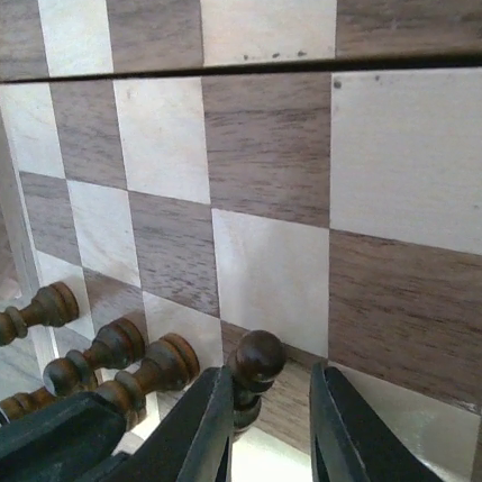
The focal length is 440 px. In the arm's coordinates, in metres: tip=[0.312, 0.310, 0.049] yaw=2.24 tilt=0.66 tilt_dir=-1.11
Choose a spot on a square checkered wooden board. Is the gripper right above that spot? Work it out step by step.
Square checkered wooden board: at (417, 224)
Going straight down, the gripper lands at: (275, 389)
Gap right in the image ≈ 0.024 m
Gap up in the image ≈ 0.041 m
Image right, in the arm's axes = (cos(yaw), sin(yaw)) = (cos(2.24), sin(2.24)) = (-0.620, 0.784)
Image up, in the arm's axes = (-sin(yaw), cos(yaw)) = (-0.784, -0.620)
Move = gap right × image right + gap up × image up = 0.024 × (-0.620, 0.784) + 0.041 × (-0.784, -0.620) = (-0.047, -0.007) m
Goal = tip + move = (0.312, 0.310) + (-0.047, -0.007) = (0.265, 0.303) m
Length of the move = √((-0.047)² + (-0.007)²) = 0.048 m
Lined up (within 0.02 m)? 0.048 ≥ 0.02, so no
